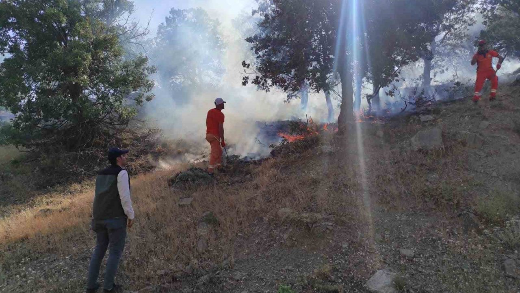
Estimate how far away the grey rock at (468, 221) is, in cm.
436.3
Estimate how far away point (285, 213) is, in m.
5.039
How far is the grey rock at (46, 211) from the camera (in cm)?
706.2
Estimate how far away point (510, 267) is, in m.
3.586
